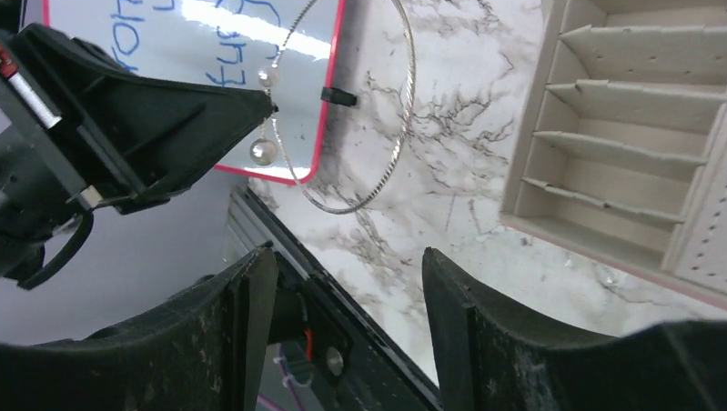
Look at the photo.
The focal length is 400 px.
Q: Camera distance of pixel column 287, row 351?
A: 52.5 cm
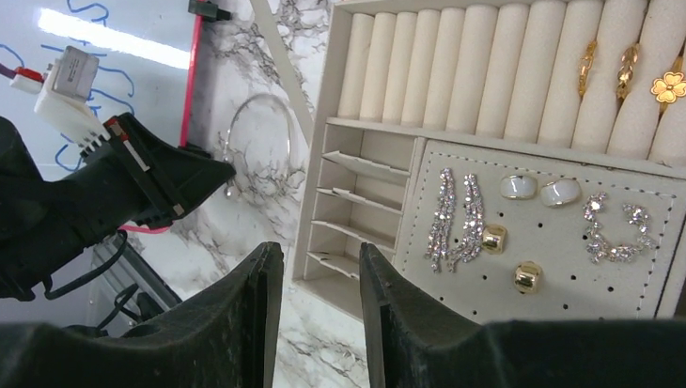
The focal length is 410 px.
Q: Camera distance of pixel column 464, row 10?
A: 19.1 cm
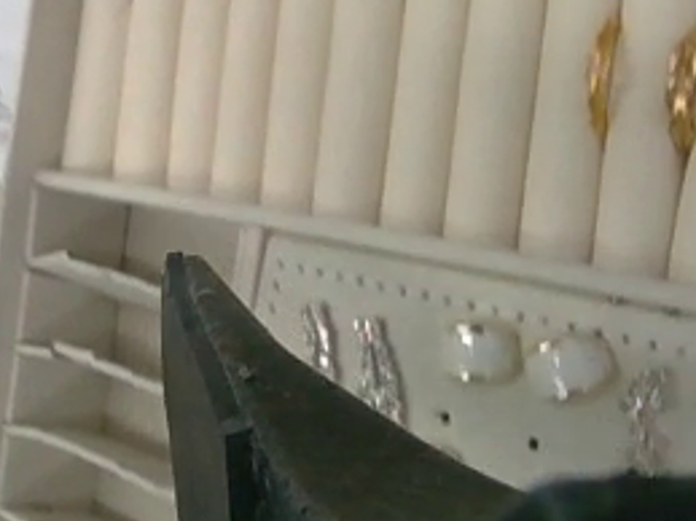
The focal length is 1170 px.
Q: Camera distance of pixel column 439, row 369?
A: 22.2 cm
